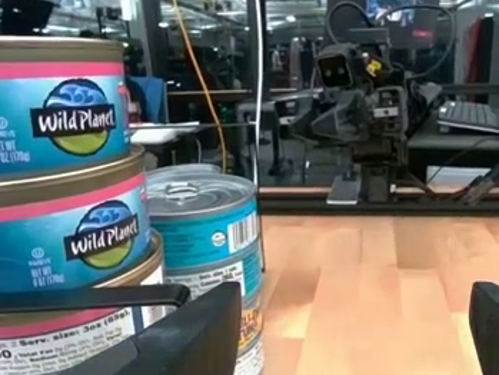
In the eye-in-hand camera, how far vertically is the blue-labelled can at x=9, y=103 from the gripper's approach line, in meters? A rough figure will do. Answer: 0.04 meters up.
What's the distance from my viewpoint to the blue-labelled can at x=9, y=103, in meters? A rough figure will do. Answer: 0.14 meters.
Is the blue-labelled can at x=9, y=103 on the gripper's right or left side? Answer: Left.
